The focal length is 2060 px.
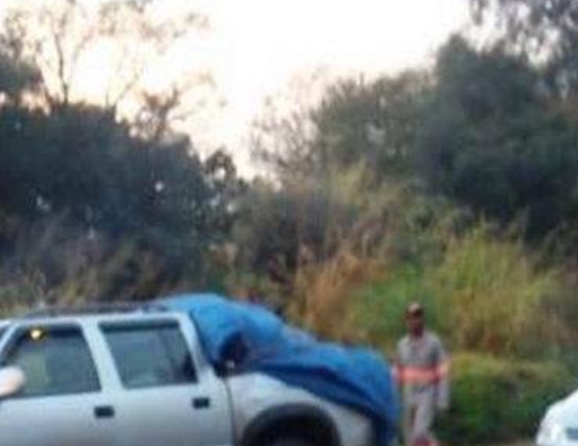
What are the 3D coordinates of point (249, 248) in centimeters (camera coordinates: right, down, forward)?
(-58, 37, 3061)

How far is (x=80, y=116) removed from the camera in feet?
102

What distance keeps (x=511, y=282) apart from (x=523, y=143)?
12.6 meters

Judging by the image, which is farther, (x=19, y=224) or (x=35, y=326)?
(x=19, y=224)

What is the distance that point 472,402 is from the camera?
25.2m

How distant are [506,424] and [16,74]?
934cm

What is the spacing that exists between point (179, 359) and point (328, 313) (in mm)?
13103

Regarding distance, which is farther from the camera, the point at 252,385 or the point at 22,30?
the point at 22,30

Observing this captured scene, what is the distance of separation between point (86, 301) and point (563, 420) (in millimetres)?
9125

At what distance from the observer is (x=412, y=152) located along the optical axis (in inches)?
1773

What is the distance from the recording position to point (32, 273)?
959 inches

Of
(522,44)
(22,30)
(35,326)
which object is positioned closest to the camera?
(35,326)

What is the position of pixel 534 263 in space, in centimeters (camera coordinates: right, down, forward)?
(405, 67, 3424)

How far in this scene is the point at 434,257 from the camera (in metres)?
30.8

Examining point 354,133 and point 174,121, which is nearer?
point 174,121

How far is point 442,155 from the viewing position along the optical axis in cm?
4362

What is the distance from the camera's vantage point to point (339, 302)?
27.3 metres

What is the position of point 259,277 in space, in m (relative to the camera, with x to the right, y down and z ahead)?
(-0.41, 0.76, 28.68)

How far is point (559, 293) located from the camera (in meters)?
31.7

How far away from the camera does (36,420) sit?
13.0 metres

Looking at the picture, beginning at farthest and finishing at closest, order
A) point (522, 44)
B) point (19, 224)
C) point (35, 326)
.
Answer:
1. point (522, 44)
2. point (19, 224)
3. point (35, 326)

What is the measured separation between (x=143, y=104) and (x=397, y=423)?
20350 millimetres

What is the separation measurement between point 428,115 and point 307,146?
27.7ft
